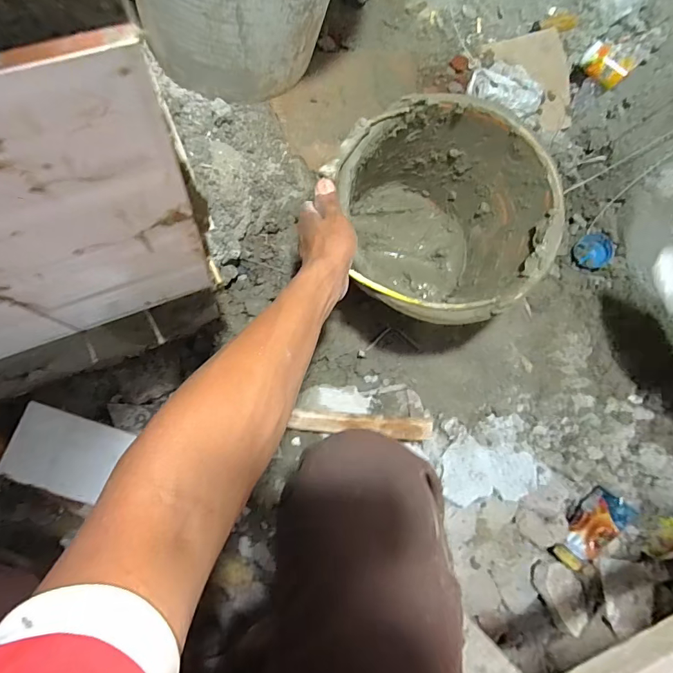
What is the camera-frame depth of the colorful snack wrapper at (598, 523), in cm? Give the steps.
Edge pixels: (558, 561), (621, 497)
Actual size parallel to the image plane ≈ 14.1 cm
Size in pixels = √((621 - 558)² + (561 - 497)²) = 90 px
Focal length ≈ 410 px
Depth = focal length × actual size / size in pixels = 410 × 14.1 / 90 = 64.2 cm
